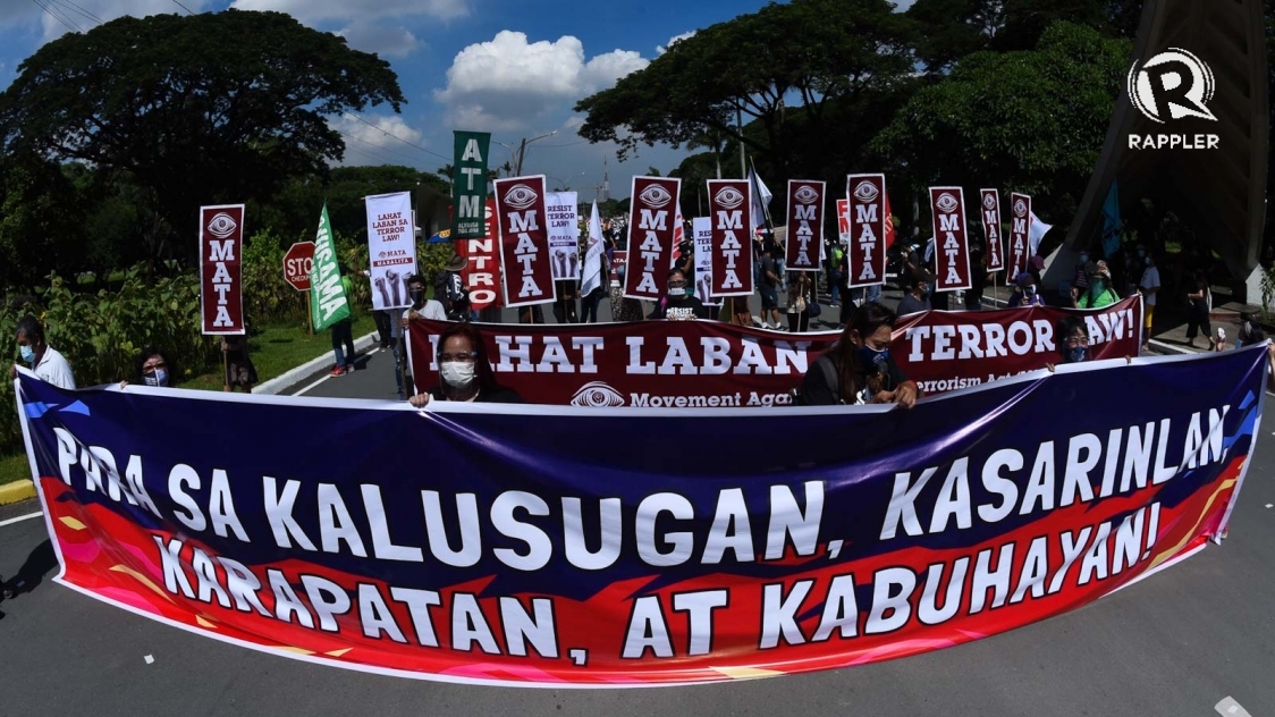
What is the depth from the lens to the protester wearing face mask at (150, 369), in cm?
621.9
